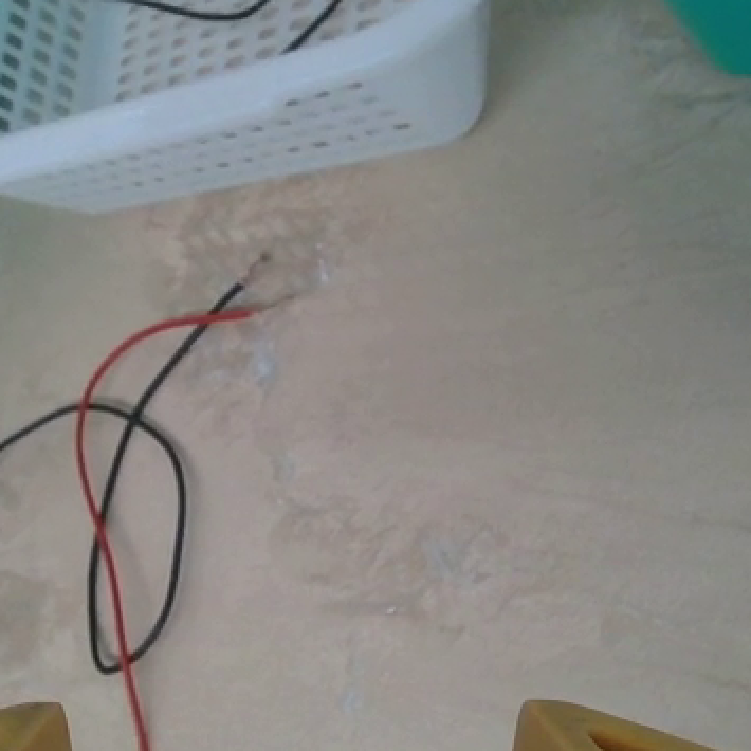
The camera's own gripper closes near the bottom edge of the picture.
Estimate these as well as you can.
- the white basket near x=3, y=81 forward distance from tips along the gripper's pointing direction: 33.1 cm
- the white basket lateral offset from jaws: 13.1 cm left
- TCP vertical move in camera frame for the white basket: Up
